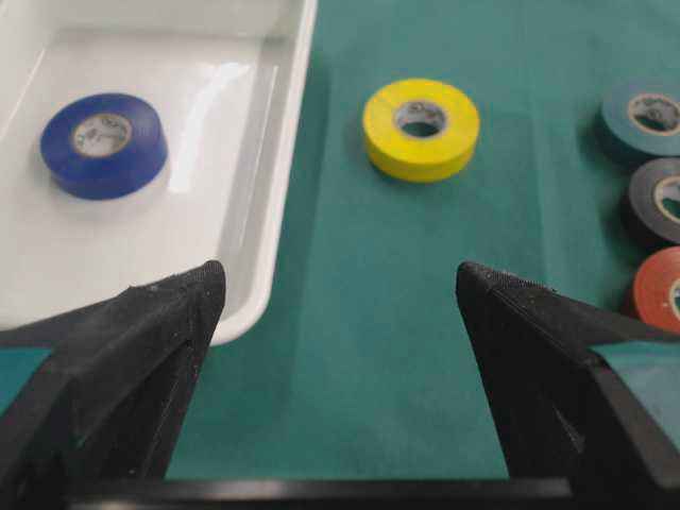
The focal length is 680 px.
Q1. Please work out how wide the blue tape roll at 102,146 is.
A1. About 7.2 centimeters.

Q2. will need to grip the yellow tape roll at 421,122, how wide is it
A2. About 7.2 centimeters.

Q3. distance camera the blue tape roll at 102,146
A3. About 43.7 centimeters.

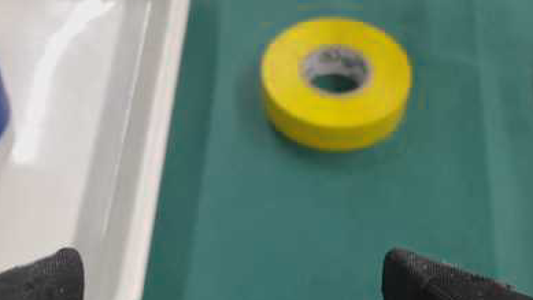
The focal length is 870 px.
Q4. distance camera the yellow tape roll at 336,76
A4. About 45.5 centimeters.

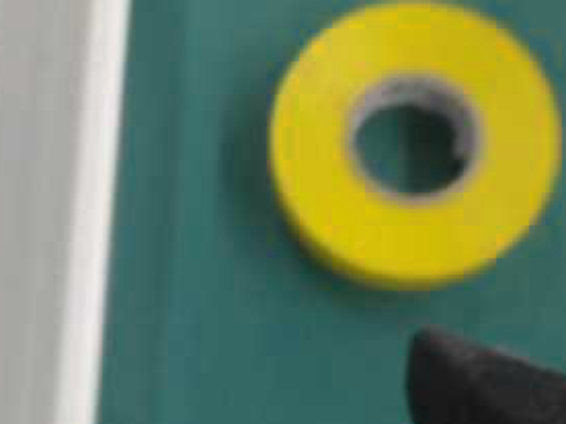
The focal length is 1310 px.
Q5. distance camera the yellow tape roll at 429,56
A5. About 34.4 centimeters.

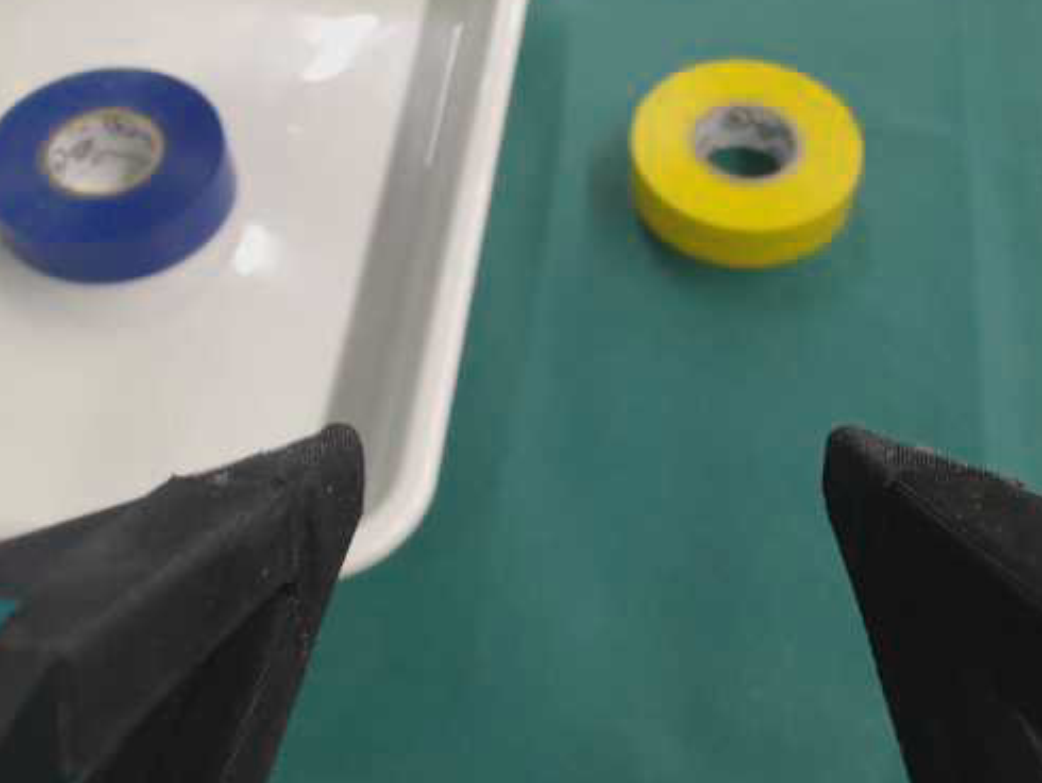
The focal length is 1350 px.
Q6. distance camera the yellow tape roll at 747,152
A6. About 45.7 centimeters.

